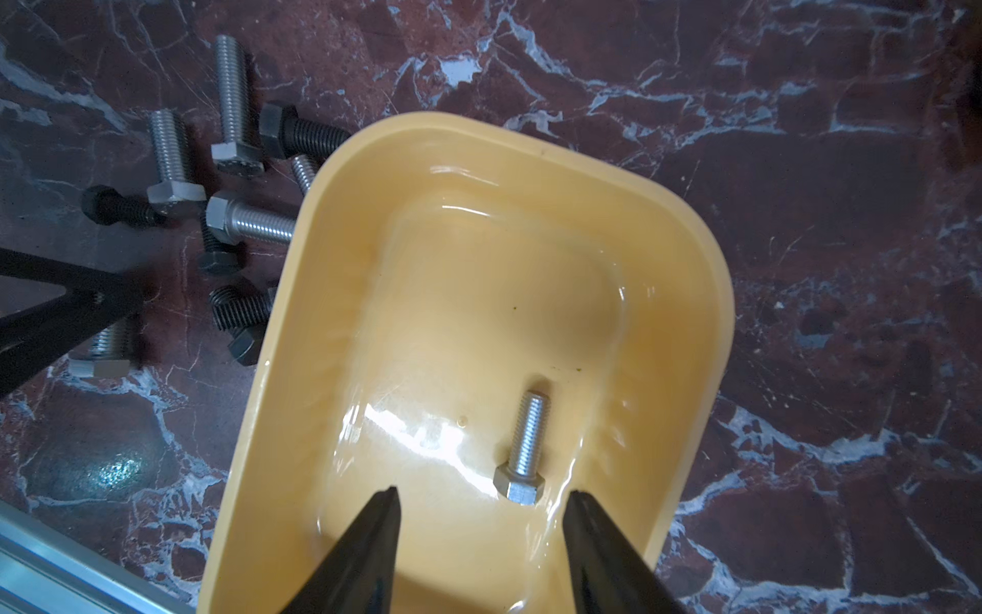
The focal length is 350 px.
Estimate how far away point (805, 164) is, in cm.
18.2
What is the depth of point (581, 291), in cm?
18.6
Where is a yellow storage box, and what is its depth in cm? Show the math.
Position in the image: (276, 372)
Edges: (263, 347), (692, 461)
Span in the image = √((692 - 263)² + (461 - 347)²) = 444 px
Real span ≈ 16.4 cm
Depth = focal length · real span / span in the image = 350 · 16.4 / 444 = 12.9 cm
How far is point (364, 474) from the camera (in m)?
0.197
